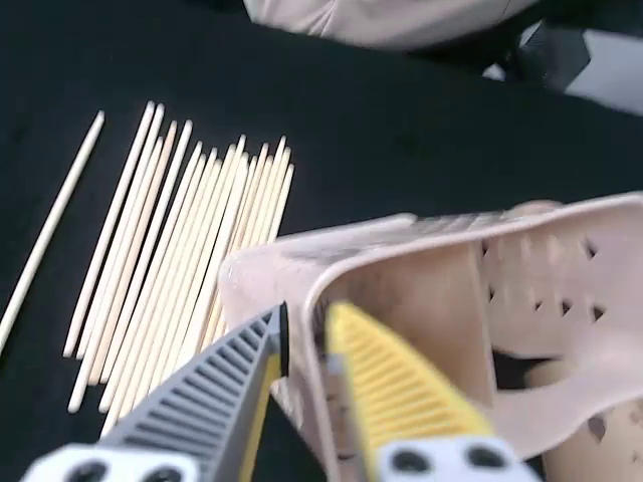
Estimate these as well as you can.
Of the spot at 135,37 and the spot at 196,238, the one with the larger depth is the spot at 135,37.
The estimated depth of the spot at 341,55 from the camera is 40.1 cm.
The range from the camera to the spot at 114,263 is 28.3 cm.
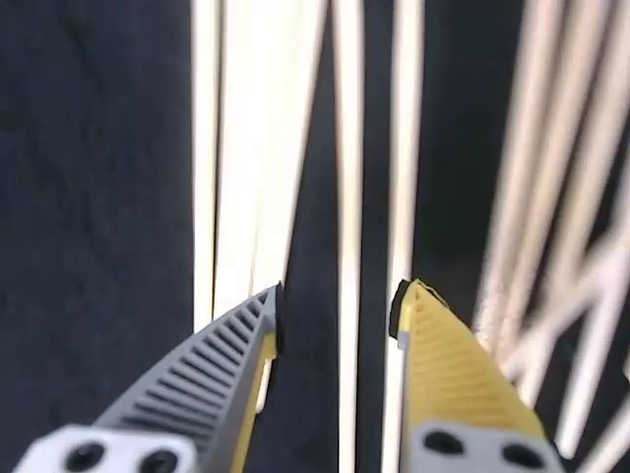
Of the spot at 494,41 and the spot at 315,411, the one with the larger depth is the spot at 315,411.
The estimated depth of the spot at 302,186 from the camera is 12.9 cm.
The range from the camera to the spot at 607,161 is 12.1 cm.
